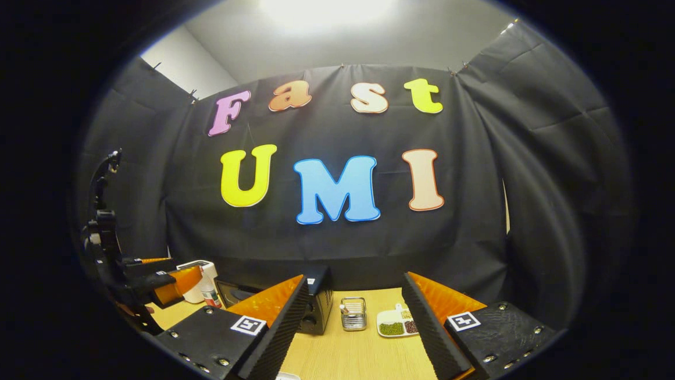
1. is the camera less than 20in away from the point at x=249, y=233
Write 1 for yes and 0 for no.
0
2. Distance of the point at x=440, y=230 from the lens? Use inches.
26.2in.
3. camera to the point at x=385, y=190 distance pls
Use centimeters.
72.4cm.
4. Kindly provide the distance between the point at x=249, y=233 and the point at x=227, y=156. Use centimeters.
44.2cm.
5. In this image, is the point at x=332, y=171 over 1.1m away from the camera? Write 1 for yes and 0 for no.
0
